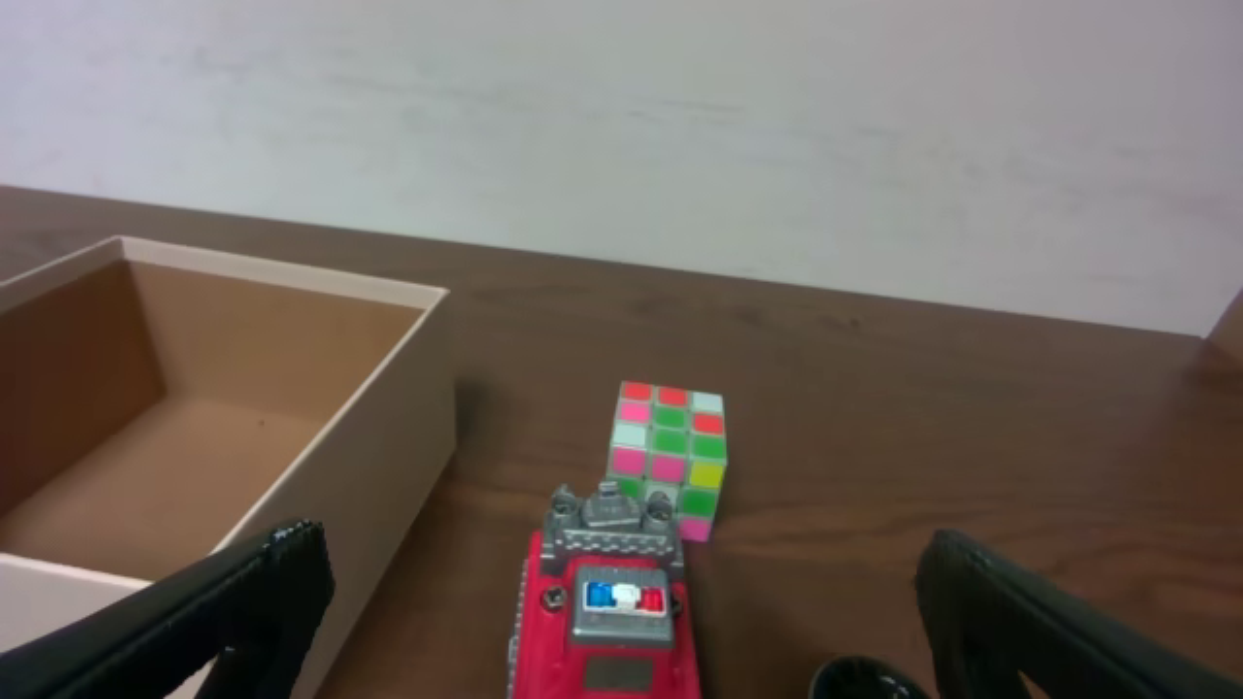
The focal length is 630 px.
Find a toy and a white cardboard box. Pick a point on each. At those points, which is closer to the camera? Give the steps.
Toy: pixel (667, 447), depth: about 29.6 cm
White cardboard box: pixel (226, 381), depth: about 35.7 cm
Depths: 29.6 < 35.7
Closer: toy
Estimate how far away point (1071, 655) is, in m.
0.063
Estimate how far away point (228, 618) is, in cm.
7.4
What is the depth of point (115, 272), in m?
0.316
